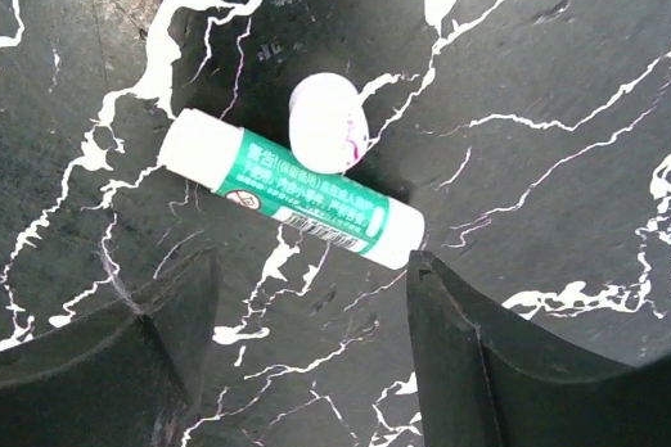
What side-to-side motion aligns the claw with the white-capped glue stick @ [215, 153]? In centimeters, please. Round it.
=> It's 2 centimeters left.
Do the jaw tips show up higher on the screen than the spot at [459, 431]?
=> Yes.
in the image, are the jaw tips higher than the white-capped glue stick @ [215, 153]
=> No.
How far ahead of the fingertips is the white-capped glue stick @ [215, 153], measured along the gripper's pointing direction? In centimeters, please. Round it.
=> Approximately 2 centimeters.
